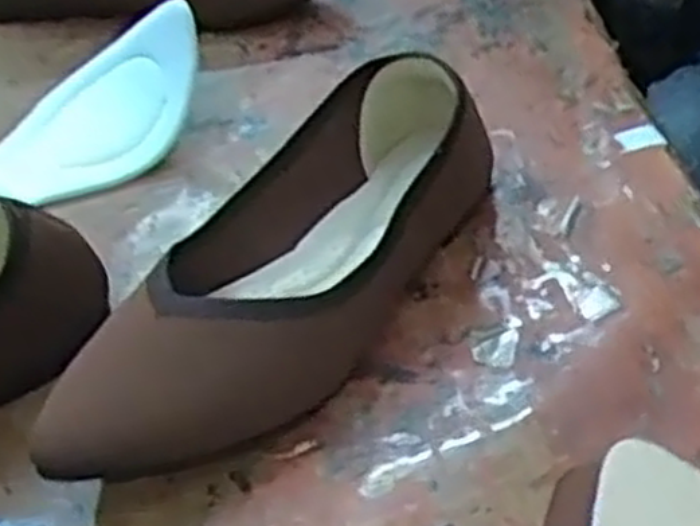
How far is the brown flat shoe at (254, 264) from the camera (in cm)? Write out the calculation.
Edges: (47, 477), (453, 70)
Real span across the view: about 24.0 cm
Span in pixels = sqrt((453 - 47)^2 + (477 - 70)^2) = 575 px
Focal length: about 1020 px
Depth = focal length * real span / span in pixels = 1020 * 24.0 / 575 = 42.6 cm
